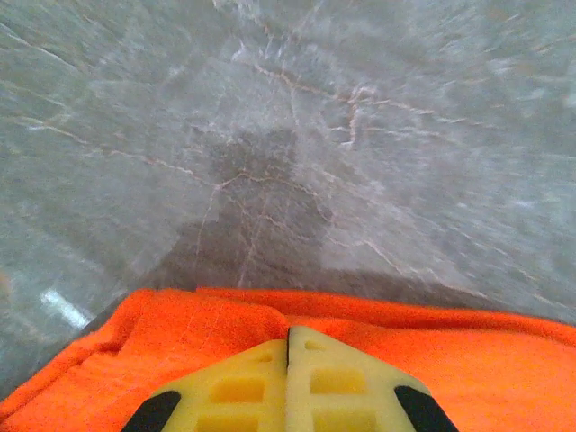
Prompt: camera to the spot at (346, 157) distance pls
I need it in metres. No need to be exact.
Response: ~0.13 meters

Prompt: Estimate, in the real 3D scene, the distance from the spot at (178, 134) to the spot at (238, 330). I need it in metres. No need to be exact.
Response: ~0.07 meters

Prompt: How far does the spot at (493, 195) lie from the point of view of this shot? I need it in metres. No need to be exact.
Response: ~0.13 meters

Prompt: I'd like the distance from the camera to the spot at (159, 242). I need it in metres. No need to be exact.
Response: ~0.13 meters

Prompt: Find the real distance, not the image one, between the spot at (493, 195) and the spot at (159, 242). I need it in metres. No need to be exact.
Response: ~0.13 meters

